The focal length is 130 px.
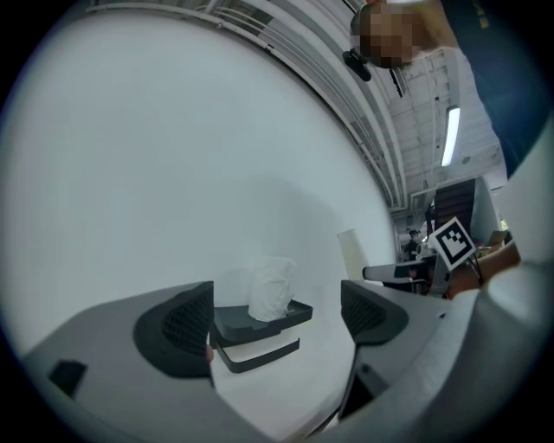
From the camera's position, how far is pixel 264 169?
1.059ft

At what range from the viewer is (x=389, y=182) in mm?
1777

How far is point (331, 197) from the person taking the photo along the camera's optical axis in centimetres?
53.1

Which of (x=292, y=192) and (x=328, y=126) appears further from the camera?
(x=328, y=126)

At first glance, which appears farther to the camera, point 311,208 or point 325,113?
point 325,113

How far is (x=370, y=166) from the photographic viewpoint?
168.3cm

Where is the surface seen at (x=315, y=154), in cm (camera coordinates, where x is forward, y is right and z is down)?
(53.1, 16.2, -28.4)

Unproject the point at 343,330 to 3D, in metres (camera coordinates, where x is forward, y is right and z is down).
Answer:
(0.413, 0.271, 0.472)

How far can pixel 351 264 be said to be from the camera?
22.5cm

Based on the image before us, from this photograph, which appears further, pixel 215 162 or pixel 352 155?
pixel 352 155

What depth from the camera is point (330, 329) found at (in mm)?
360

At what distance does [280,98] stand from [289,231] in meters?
0.61

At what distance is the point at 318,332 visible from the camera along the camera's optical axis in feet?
1.06

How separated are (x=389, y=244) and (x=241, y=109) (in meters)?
2.37

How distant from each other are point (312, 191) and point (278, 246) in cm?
24.3

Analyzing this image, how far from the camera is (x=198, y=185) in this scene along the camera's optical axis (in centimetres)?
21.3

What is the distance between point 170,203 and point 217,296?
0.18m

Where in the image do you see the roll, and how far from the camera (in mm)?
(270, 287), 189 mm
